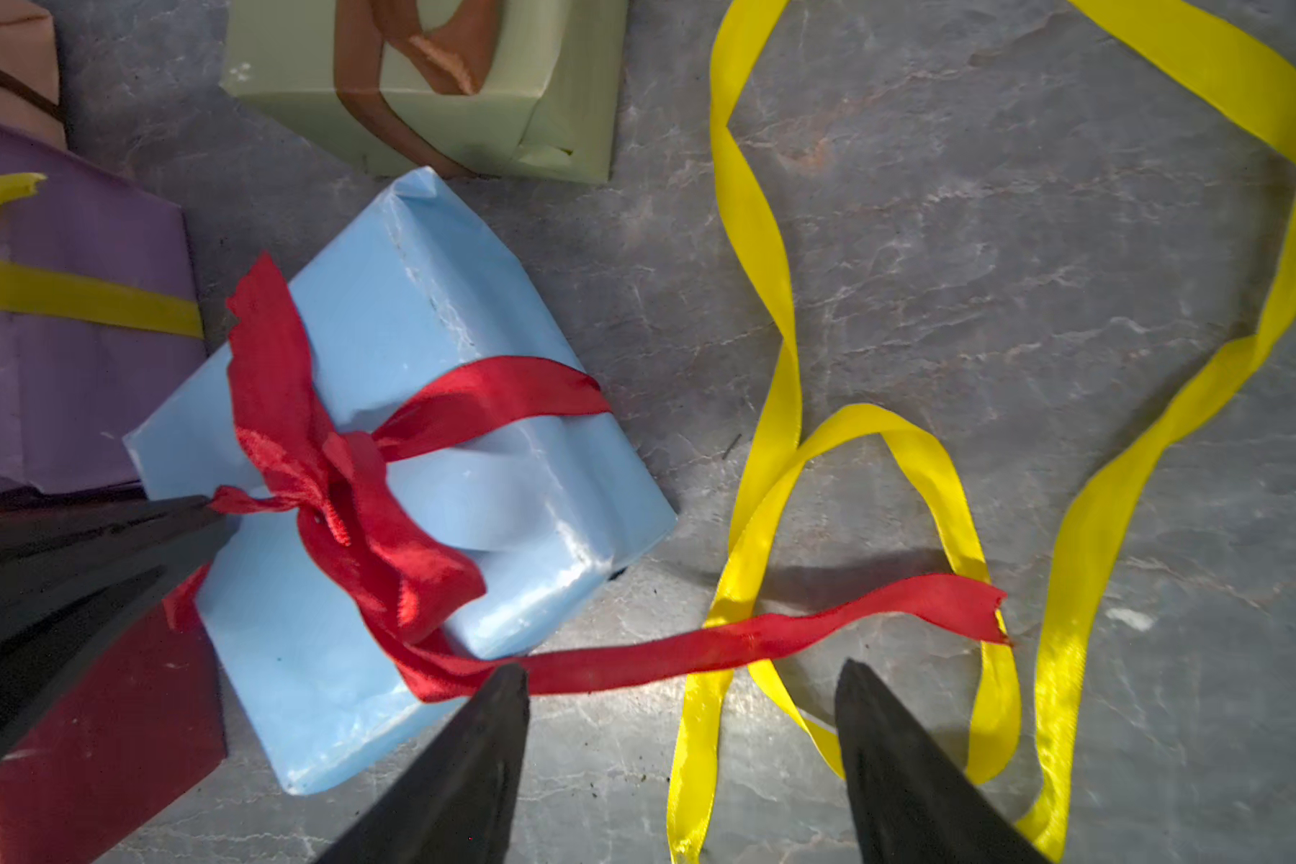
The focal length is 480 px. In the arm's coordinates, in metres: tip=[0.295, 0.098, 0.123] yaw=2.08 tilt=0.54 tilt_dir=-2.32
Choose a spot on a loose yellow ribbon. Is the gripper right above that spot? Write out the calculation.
Loose yellow ribbon: pixel (775, 412)
Going straight down, the gripper lands at: (724, 570)
Offset right in the picture ≈ 0.019 m
Offset up in the picture ≈ 0.059 m
Picture right, in the arm's axes = (cos(yaw), sin(yaw)) = (cos(2.08), sin(2.08)) = (-0.487, 0.873)
Picture up, in the arm's axes = (-sin(yaw), cos(yaw)) = (-0.873, -0.487)
Move = offset right × picture right + offset up × picture up = 0.019 × (-0.487, 0.873) + 0.059 × (-0.873, -0.487) = (-0.061, -0.012) m
New position = tip + move = (0.295, 0.098) + (-0.061, -0.012) = (0.234, 0.086) m
Length of the move = √((-0.061)² + (-0.012)²) = 0.062 m
Lined up (within 0.02 m)? 0.062 ≥ 0.02, so no
